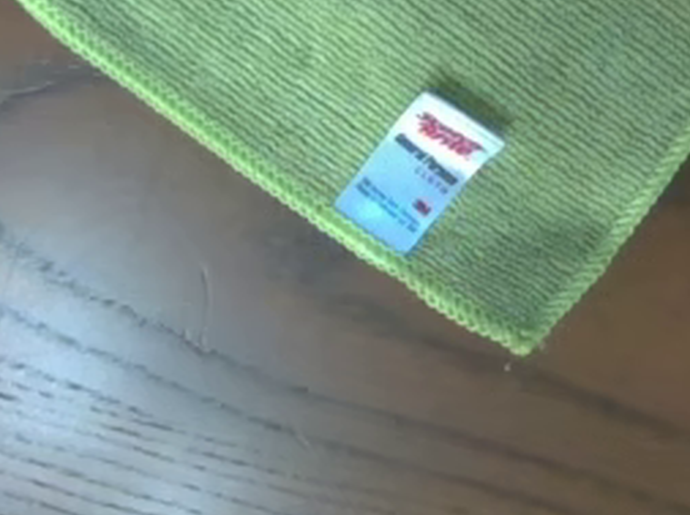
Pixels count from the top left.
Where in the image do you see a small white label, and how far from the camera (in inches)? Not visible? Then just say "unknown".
(x=415, y=173), 8.1 in
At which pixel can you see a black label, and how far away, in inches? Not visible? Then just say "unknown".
unknown
